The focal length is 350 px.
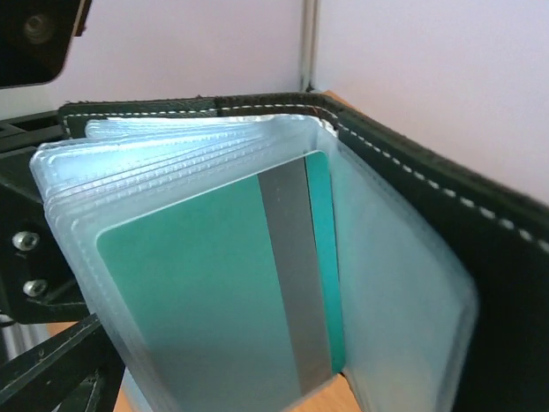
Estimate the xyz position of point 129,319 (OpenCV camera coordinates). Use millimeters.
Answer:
(-33, 26, 78)

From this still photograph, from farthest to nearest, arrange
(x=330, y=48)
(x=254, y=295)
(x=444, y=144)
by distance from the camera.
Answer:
(x=330, y=48) > (x=444, y=144) > (x=254, y=295)

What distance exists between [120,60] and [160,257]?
60.7cm

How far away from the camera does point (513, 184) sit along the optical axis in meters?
0.56

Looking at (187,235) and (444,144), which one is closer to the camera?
(187,235)

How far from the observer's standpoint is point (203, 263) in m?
0.08

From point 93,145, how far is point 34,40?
5.8cm

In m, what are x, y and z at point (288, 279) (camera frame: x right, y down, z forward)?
(0.004, 0.019, 0.092)

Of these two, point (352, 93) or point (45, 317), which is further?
point (352, 93)

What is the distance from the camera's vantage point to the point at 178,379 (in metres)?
0.09

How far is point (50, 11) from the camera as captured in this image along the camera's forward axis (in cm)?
10.8

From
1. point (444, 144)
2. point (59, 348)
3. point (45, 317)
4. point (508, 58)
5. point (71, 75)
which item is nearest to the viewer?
point (59, 348)

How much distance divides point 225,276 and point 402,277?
40 mm

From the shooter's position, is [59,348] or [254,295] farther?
[254,295]

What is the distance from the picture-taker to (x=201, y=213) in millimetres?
76

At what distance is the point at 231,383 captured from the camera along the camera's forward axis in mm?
96

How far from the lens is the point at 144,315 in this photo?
0.08 m

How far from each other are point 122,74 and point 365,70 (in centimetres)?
46.8

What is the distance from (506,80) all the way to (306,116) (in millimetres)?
555

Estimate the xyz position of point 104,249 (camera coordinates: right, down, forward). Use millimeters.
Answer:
(-34, 9, 70)

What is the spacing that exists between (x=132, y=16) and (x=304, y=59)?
0.41 m

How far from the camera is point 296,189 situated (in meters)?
0.08

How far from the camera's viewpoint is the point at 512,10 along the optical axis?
0.45 metres
